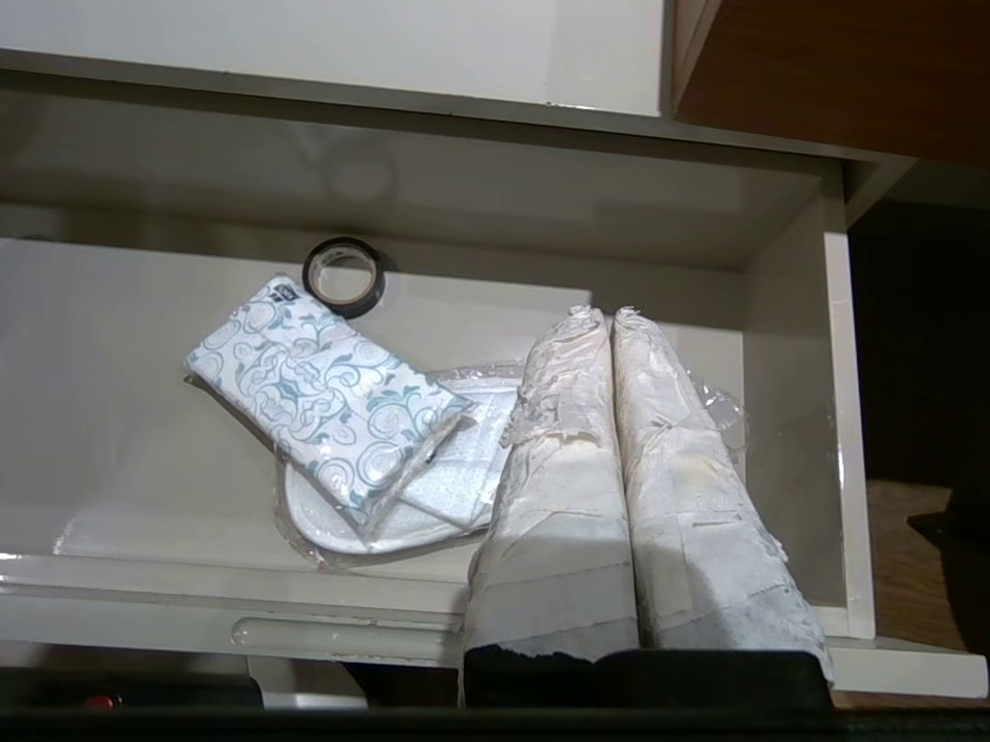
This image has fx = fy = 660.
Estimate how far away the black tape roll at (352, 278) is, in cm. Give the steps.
Real span: about 7.0 cm
Edges: (315, 248), (378, 300)
Span in the image = sqrt((378 - 315)^2 + (300 - 248)^2) = 82 px
Depth = focal length * real span / span in the image = 660 * 7.0 / 82 = 56.3 cm
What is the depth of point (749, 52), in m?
0.310
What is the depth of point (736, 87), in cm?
33.5
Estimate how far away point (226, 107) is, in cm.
39.3
